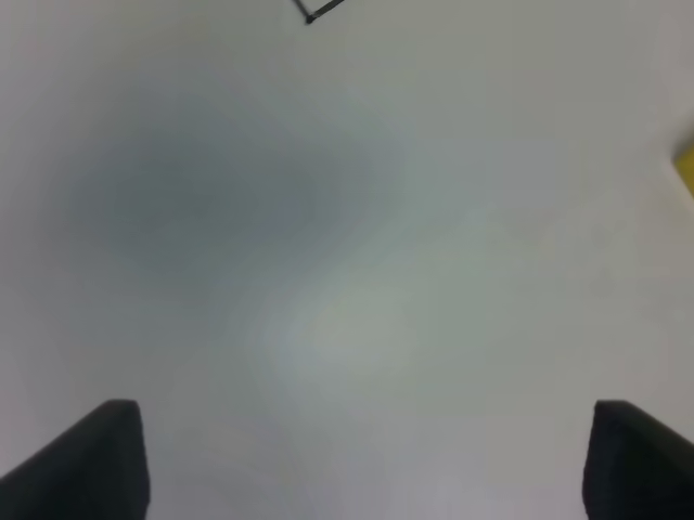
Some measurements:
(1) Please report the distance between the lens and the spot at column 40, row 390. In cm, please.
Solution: 28.4 centimetres.
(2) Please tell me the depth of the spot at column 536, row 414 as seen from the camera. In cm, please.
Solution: 32.7 centimetres.
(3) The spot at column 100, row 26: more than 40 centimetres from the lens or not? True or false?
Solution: False.
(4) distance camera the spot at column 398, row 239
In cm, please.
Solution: 30.0 centimetres.
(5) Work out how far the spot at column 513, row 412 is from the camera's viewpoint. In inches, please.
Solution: 12.8 inches.
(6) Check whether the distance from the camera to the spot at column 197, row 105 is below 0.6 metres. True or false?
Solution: True.
